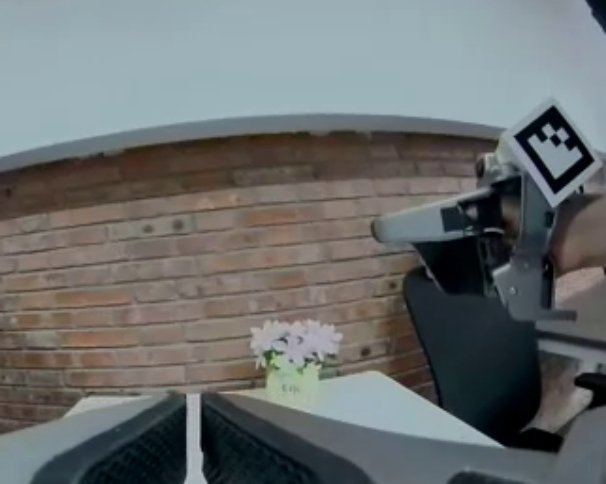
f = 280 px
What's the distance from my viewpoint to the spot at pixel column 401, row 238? 256 millimeters
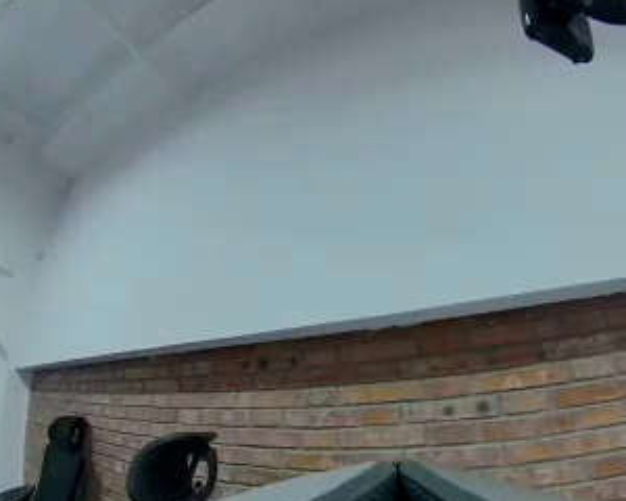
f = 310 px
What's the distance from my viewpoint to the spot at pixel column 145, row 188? 1544 millimeters
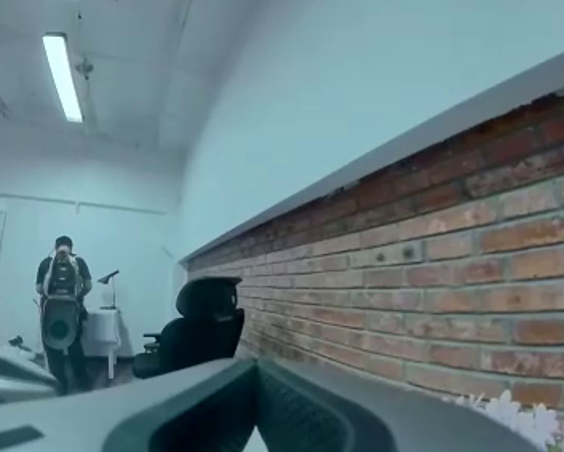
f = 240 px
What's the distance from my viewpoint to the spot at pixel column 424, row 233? 560 millimeters
